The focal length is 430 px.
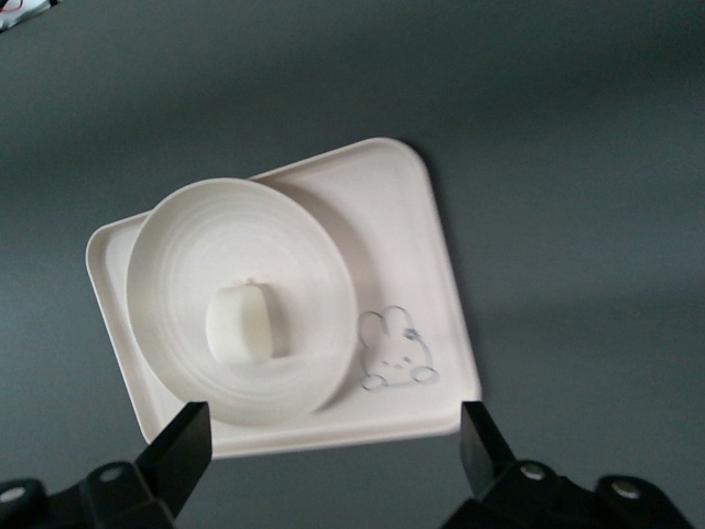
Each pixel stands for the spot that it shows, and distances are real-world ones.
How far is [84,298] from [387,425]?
0.301m

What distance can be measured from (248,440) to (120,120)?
296mm

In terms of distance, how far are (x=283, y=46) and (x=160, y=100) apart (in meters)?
0.114

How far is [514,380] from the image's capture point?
1.024 ft

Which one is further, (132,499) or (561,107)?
(561,107)

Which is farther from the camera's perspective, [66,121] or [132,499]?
[66,121]

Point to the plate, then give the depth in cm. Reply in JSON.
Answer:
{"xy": [296, 254], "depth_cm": 33.3}

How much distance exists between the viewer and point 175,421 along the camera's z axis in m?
0.135

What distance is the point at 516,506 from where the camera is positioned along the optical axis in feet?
0.304

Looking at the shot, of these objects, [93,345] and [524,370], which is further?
[93,345]

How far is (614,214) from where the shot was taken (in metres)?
0.279

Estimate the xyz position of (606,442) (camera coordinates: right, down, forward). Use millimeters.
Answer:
(180, 127, 304)

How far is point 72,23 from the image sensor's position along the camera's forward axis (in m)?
0.354

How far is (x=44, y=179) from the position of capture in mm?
385

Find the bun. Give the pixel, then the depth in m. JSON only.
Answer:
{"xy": [241, 323], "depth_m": 0.329}

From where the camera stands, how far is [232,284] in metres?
0.351

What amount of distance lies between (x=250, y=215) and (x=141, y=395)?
0.205 meters

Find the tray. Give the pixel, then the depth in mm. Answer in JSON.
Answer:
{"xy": [391, 215], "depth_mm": 311}

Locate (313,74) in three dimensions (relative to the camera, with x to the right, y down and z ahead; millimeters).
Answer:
(-31, -141, 312)

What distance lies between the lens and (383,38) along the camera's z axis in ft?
0.972
